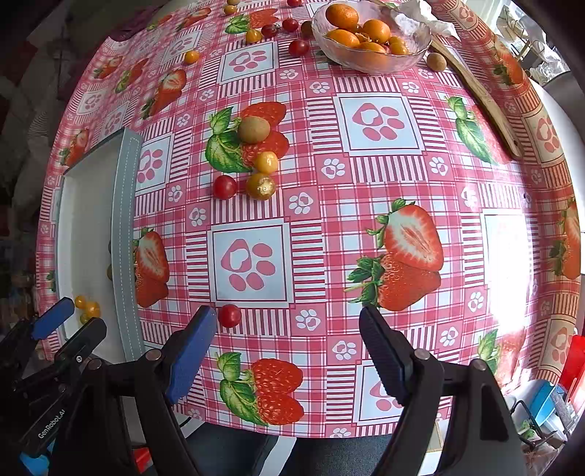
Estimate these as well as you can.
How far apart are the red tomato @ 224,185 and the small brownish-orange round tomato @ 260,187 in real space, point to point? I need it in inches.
1.3 in

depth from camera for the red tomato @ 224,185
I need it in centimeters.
17.8 cm

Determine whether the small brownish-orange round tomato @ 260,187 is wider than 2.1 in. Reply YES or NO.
NO

